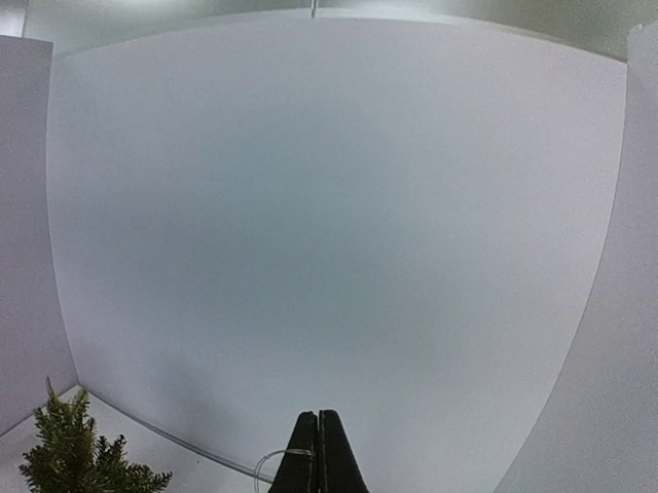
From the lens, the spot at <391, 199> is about 50 cm away.
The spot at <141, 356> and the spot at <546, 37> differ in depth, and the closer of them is the spot at <546, 37>.
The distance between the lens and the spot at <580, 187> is 41 cm.
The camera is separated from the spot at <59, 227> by 71 cm.
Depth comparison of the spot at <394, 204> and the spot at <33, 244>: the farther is the spot at <33, 244>.
